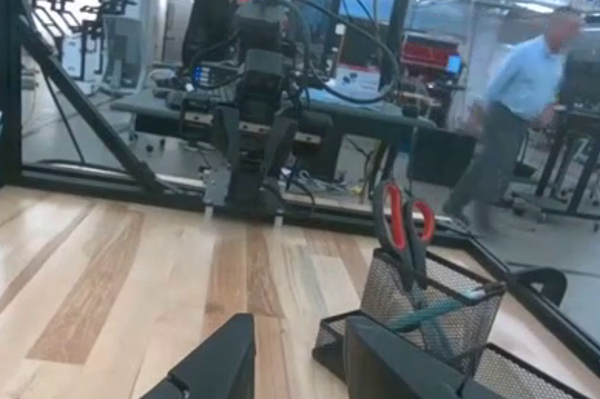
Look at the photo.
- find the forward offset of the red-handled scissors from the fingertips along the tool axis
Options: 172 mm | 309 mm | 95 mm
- 309 mm
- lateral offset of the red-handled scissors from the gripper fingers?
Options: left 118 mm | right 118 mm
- right 118 mm
